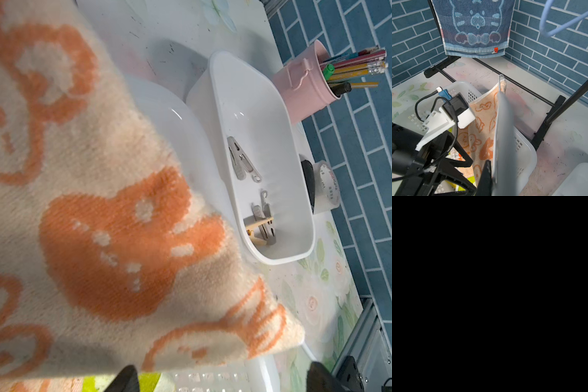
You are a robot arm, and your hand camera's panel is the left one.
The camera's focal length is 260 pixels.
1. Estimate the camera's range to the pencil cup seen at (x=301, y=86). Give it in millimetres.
~404 mm
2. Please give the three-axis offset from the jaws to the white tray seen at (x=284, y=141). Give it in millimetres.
91 mm right / 14 mm up / 322 mm forward
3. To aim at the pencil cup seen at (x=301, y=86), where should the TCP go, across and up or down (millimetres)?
124 mm right / 82 mm up
